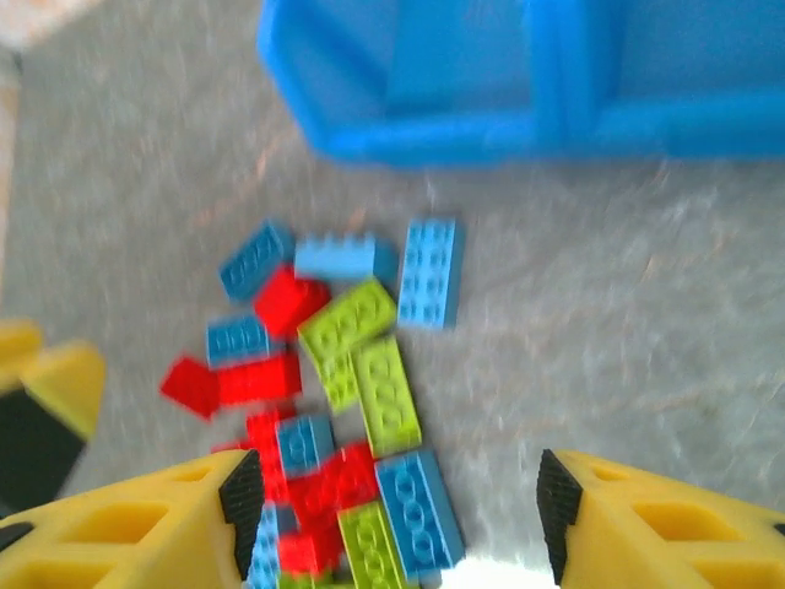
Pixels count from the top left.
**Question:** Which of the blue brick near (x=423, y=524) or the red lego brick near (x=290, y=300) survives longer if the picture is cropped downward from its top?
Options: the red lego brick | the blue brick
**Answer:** the blue brick

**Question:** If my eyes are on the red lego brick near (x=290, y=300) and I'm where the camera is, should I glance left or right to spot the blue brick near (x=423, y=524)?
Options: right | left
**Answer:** right

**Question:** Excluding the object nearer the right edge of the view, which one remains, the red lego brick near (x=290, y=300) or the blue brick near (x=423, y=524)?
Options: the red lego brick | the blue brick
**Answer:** the red lego brick

